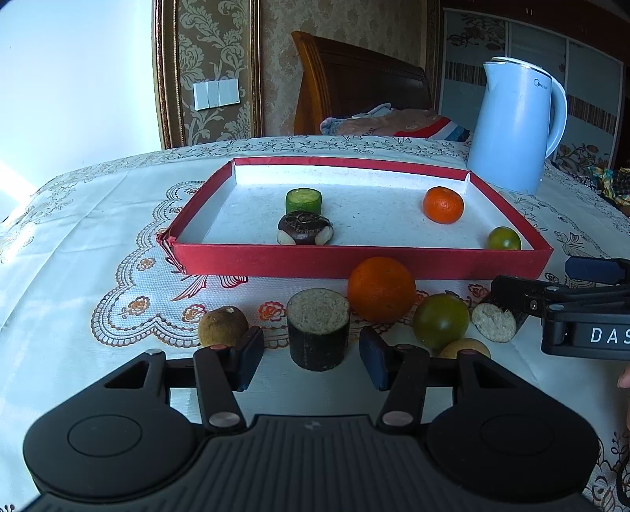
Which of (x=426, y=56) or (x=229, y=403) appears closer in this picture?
(x=229, y=403)

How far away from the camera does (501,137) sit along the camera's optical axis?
385mm

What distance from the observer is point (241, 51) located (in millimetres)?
794

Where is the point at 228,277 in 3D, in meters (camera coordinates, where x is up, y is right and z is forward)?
(-0.011, -0.062, 0.216)

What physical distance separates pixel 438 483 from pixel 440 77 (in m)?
3.683

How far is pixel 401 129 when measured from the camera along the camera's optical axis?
1190 mm

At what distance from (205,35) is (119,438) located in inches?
39.19

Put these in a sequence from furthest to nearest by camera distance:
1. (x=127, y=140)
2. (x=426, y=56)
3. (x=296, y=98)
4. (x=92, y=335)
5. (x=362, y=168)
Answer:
(x=426, y=56) → (x=296, y=98) → (x=127, y=140) → (x=362, y=168) → (x=92, y=335)

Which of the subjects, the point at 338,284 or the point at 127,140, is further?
the point at 127,140

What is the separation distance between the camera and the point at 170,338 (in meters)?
0.166

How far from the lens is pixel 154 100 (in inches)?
25.62

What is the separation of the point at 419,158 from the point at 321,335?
1.494 ft

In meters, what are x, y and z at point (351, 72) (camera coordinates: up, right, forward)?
(0.942, 0.199, 1.238)

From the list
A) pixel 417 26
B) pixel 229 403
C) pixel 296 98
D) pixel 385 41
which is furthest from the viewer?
pixel 417 26

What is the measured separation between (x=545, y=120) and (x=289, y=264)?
1.637 feet

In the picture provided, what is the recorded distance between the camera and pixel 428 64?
2.228 meters

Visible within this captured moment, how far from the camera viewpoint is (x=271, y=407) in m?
0.134

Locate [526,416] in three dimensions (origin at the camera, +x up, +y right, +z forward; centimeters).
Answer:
(-3.8, 5.2, 5.0)

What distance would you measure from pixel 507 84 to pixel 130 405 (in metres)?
0.562

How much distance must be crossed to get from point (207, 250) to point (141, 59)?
0.774 m

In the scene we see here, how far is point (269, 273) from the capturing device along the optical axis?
21.0 cm

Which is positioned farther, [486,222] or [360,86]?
[360,86]

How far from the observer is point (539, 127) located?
346mm
